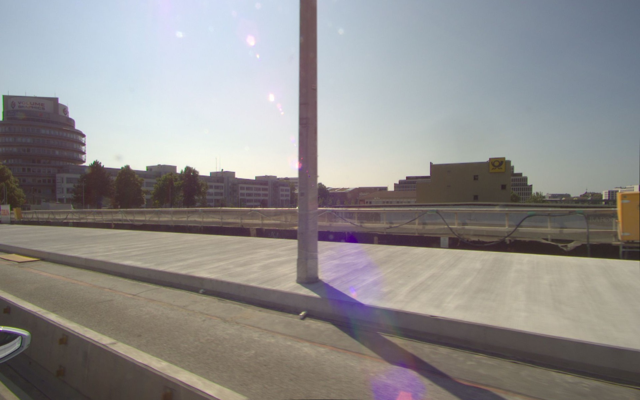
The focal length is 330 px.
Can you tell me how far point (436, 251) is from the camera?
8.65 meters

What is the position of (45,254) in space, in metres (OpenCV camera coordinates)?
(-8.81, 1.49, 10.47)

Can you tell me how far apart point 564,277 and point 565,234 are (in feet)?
10.0

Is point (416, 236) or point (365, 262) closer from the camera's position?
point (365, 262)

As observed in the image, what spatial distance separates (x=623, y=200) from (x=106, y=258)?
40.7 ft

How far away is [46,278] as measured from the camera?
279 inches

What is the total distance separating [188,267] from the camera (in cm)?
721

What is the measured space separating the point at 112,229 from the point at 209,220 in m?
7.26

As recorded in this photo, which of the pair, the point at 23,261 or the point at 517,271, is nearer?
the point at 517,271

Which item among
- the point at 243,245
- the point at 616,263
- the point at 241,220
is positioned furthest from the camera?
the point at 241,220

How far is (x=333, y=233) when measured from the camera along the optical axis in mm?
11684

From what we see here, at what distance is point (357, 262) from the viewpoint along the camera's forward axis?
7303mm

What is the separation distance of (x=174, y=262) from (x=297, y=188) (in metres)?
4.00

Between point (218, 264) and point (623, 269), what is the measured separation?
8222 mm

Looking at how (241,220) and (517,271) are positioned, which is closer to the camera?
(517,271)

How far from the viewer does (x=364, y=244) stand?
10.9 metres

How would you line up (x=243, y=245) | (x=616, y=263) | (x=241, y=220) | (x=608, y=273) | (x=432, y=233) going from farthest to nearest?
(x=241, y=220) → (x=243, y=245) → (x=432, y=233) → (x=616, y=263) → (x=608, y=273)

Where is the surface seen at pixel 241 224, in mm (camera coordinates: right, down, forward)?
(-3406, 745, 14168)

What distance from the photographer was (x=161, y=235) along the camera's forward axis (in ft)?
46.8

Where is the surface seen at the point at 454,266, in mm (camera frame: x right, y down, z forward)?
(2752, 1201, 6723)

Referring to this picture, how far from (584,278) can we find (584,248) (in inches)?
116

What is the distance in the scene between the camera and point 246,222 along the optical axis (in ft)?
45.9

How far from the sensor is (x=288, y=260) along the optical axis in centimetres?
781
